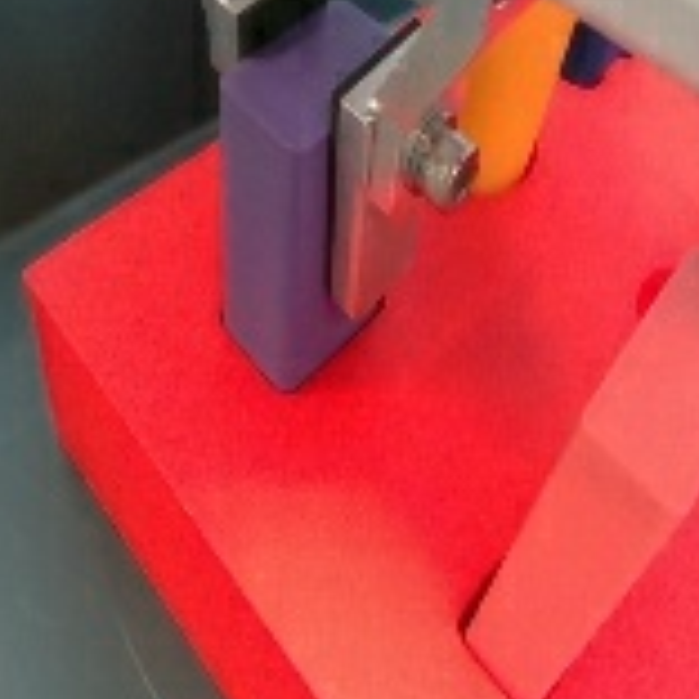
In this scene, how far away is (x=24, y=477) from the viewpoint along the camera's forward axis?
0.604 feet

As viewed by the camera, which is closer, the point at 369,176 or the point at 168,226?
the point at 369,176

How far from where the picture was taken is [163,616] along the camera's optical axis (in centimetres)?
17.2

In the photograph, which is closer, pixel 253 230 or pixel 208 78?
pixel 253 230

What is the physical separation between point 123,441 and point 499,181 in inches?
4.37

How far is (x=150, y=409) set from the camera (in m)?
0.143

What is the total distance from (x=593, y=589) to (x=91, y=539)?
0.129 m

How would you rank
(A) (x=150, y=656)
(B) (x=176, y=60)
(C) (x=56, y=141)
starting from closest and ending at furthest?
(A) (x=150, y=656), (C) (x=56, y=141), (B) (x=176, y=60)

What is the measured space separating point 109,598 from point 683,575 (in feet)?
0.428

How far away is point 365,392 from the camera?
0.512 feet

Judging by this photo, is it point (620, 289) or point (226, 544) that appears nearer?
point (226, 544)

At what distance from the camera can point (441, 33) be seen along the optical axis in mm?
104

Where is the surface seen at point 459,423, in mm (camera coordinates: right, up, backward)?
(24, -12, -155)

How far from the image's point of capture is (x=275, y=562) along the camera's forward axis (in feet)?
0.435

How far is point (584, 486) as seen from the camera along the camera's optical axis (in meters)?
0.097

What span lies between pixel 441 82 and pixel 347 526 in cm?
6.6

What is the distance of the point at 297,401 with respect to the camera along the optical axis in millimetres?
151

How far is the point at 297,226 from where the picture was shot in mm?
124

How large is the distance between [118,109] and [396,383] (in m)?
0.139

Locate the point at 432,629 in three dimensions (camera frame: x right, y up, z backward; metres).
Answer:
(0.015, -0.039, -0.131)

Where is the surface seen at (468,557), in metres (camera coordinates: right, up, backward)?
(0.023, -0.031, -0.139)

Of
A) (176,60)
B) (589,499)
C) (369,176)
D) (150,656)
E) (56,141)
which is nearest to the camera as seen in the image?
(589,499)

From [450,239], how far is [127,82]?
126 mm
